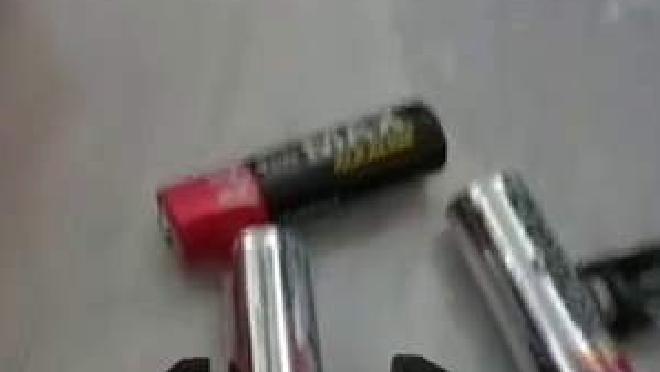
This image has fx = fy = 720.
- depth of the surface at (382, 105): 14 cm.
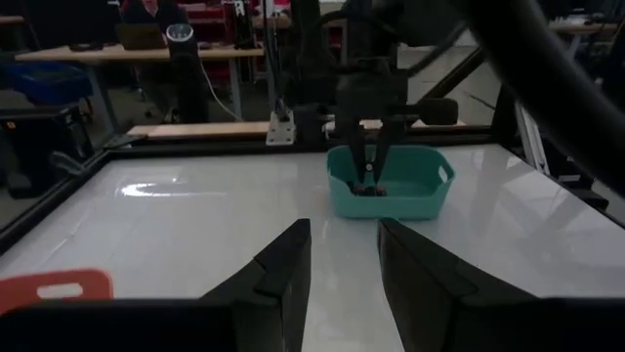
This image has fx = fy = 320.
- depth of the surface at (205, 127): 70 cm.
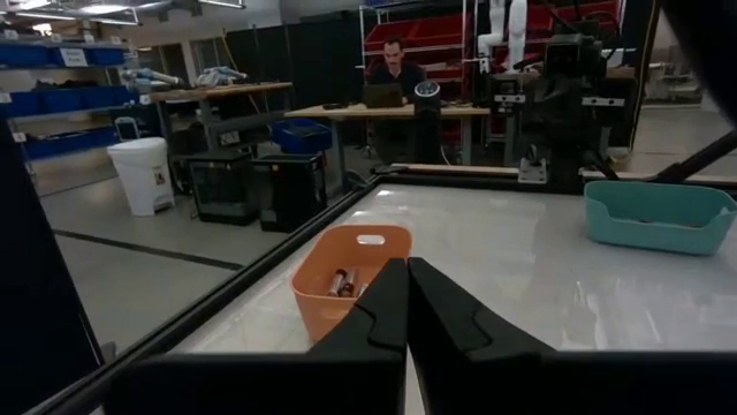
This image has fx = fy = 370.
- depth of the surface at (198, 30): 463 cm.
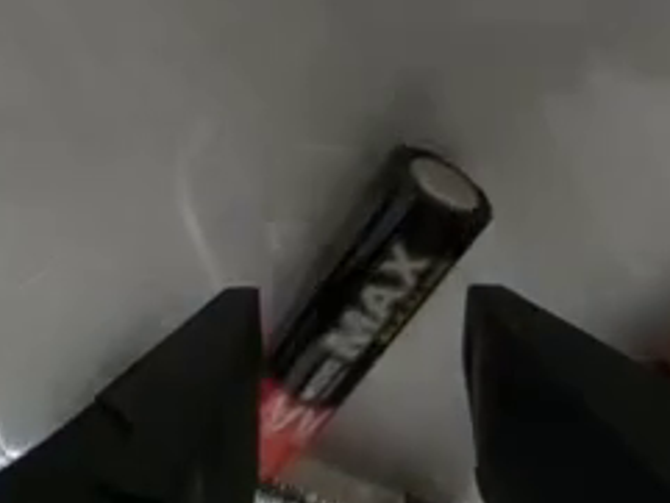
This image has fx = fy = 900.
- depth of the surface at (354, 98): 11 cm.
